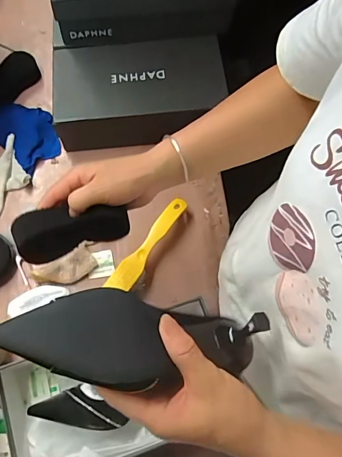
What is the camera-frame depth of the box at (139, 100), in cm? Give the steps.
Edges: (52, 105), (227, 89)
Actual span across the line of sight ≈ 31.7 cm
Span in the image = √((227 - 52)² + (105 - 89)²) = 176 px
Focal length ≈ 390 px
Depth = focal length × actual span / span in the image = 390 × 31.7 / 176 = 70.2 cm
